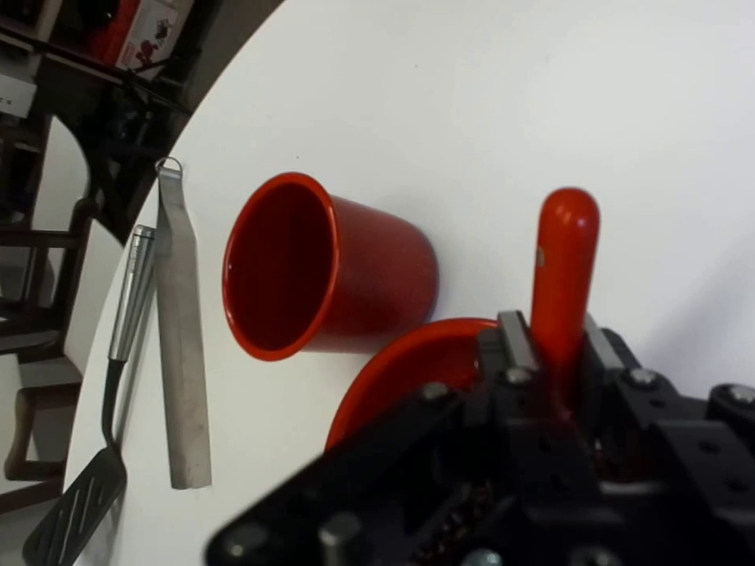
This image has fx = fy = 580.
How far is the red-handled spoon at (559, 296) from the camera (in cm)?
13.7
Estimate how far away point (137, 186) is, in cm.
239.2
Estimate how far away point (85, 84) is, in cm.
217.0
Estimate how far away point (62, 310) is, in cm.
165.1
